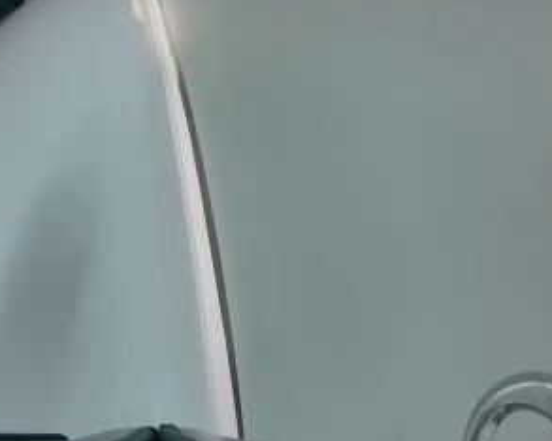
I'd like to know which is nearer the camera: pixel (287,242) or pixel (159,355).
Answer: Pixel (159,355).
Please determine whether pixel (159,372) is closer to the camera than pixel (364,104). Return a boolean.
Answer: True
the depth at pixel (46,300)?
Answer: About 0.33m.
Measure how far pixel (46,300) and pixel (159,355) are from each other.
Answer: About 0.23m.
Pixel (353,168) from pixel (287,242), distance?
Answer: About 0.18m.
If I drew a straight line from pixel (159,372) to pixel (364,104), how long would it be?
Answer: About 0.59m.
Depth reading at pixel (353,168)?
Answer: About 0.53m.
